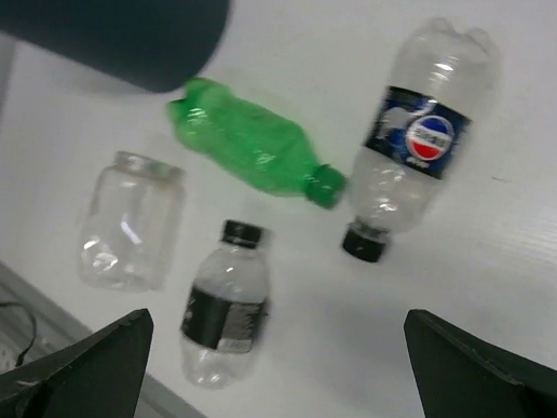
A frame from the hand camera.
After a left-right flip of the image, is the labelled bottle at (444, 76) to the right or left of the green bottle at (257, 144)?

Left.

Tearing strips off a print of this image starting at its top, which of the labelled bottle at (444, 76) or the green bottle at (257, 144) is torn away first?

The labelled bottle.

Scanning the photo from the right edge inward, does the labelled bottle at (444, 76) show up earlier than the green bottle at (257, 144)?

Yes.

